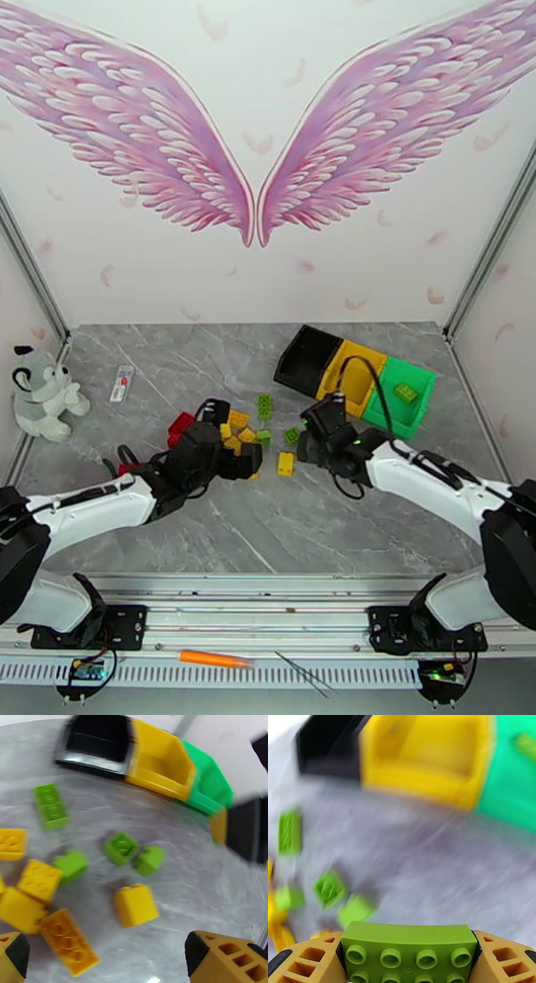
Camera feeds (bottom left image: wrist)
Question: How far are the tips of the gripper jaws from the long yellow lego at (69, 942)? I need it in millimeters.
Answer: 90 mm

